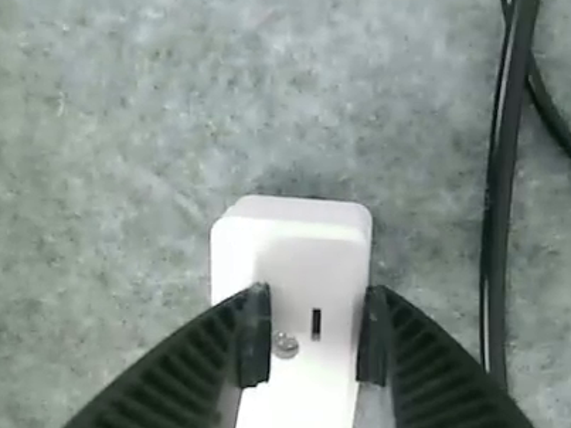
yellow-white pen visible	no
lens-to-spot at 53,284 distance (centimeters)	15.7
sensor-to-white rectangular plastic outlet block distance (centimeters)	12.2
